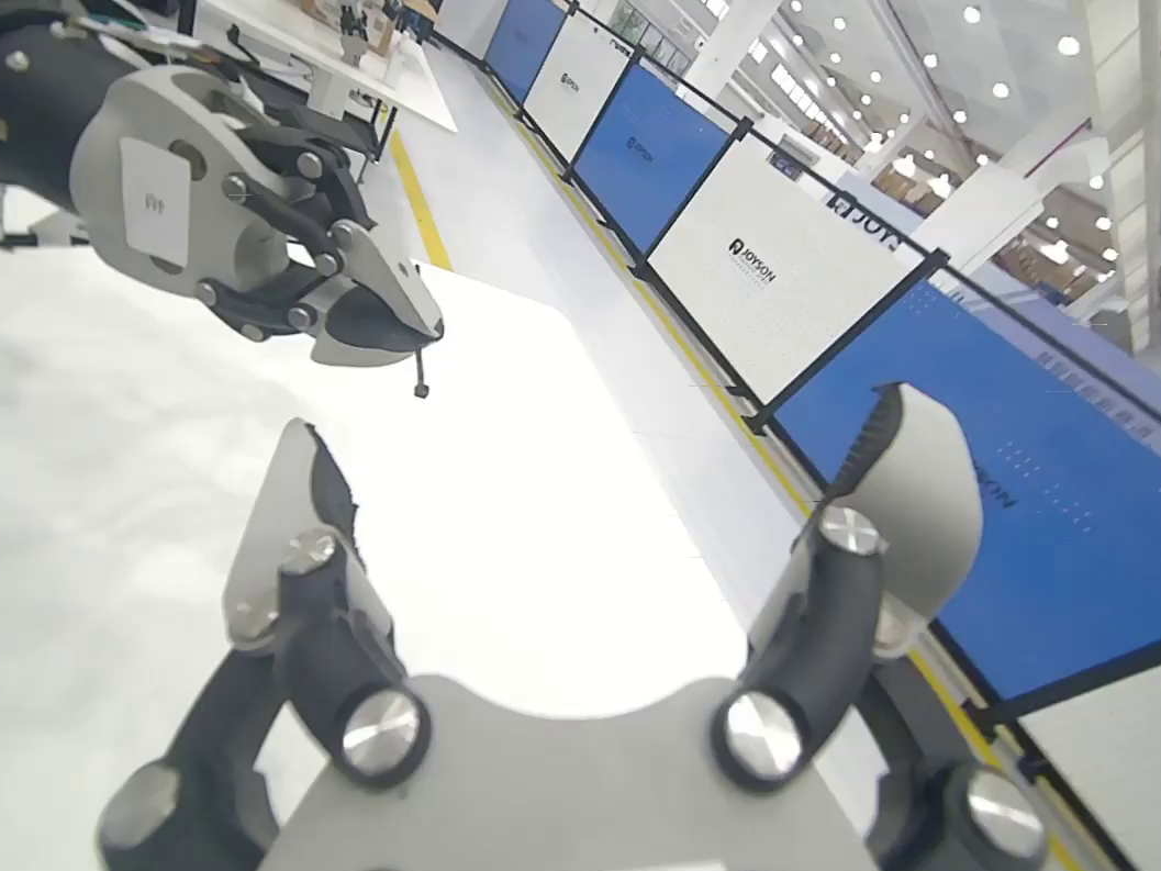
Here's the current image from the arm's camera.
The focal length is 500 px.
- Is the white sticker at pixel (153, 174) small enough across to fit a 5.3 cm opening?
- yes
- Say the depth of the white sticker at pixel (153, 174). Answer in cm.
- 18.3 cm.
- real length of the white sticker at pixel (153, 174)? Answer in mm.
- around 43 mm
